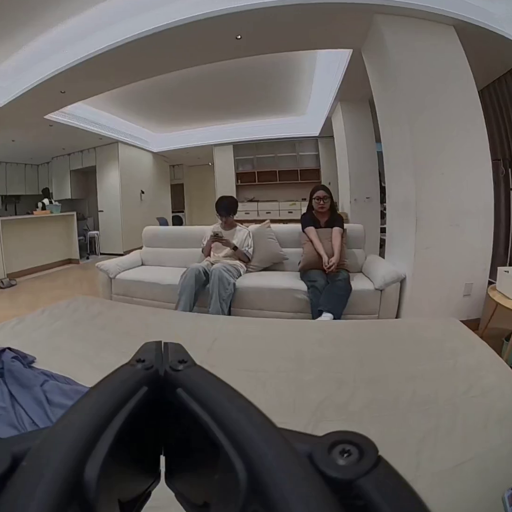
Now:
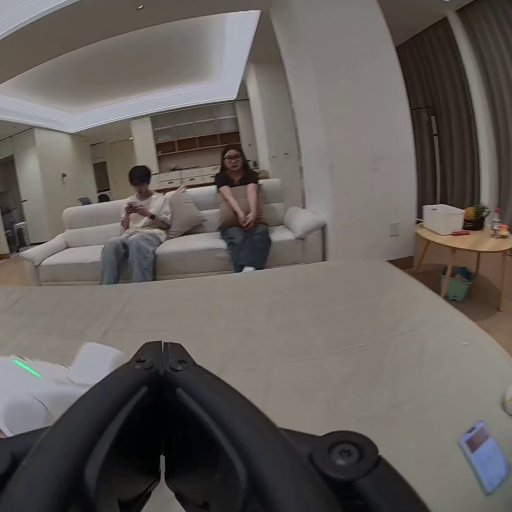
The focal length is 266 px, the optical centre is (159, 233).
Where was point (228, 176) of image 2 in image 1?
[315, 217]
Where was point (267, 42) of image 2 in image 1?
[357, 81]
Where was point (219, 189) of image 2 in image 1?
[304, 228]
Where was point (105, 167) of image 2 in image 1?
[182, 189]
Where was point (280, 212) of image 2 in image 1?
[360, 259]
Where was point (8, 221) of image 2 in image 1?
[82, 228]
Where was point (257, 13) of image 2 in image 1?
[349, 52]
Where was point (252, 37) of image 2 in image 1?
[342, 75]
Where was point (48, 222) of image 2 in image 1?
[120, 235]
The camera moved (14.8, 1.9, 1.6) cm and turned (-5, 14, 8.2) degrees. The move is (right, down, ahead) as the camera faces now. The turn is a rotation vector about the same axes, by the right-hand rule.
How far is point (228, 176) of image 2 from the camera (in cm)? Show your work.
Same point in image 1: (315, 217)
Lens distortion: too large to triangulate
Depth by eye: about 222.0 cm
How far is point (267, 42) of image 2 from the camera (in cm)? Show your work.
Same point in image 1: (357, 81)
Lens distortion: too large to triangulate
Depth by eye: about 245.3 cm
